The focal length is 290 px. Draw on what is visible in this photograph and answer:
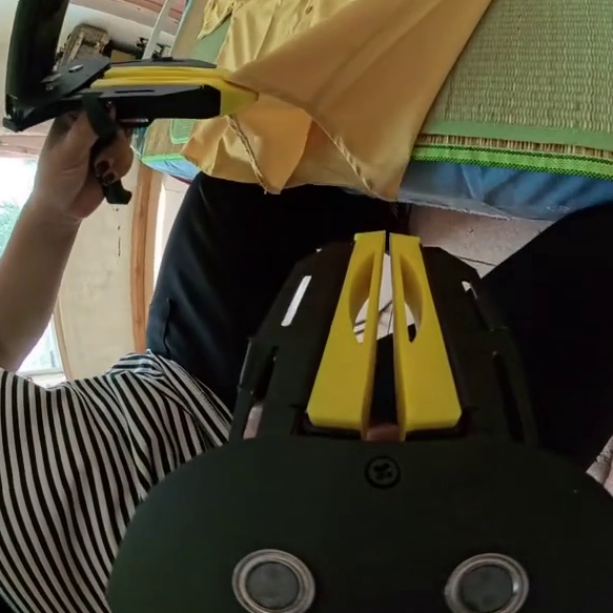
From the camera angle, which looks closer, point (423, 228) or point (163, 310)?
point (163, 310)

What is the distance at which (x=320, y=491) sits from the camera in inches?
1.97

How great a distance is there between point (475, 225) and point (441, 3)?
0.534 m

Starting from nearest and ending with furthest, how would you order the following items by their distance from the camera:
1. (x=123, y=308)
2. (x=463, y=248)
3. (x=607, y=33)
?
(x=607, y=33)
(x=463, y=248)
(x=123, y=308)

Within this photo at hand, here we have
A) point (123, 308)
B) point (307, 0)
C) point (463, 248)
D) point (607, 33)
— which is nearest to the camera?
point (607, 33)

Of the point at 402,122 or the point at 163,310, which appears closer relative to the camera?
the point at 402,122

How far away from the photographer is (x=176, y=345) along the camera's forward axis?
334 mm

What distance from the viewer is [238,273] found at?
0.354 metres

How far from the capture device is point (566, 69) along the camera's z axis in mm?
96

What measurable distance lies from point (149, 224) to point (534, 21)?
2.879 metres

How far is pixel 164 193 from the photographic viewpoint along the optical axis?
7.483 feet

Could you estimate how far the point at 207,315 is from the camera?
1.094ft

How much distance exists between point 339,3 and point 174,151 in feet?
1.598

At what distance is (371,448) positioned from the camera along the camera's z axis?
2.12 inches

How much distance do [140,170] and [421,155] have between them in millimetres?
2785

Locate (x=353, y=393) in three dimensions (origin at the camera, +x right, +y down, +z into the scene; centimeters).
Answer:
(1.0, 2.1, 6.8)

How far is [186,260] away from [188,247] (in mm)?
17

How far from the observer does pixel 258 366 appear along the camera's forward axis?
7.9 centimetres

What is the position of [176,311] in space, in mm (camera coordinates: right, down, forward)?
(-157, 11, 349)

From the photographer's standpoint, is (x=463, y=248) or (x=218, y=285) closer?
(x=218, y=285)

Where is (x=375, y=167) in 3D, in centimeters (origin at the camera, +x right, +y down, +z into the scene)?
(5.1, -10.8, 20.9)

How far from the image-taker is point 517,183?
16.3 cm

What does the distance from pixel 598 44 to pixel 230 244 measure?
1.359 feet
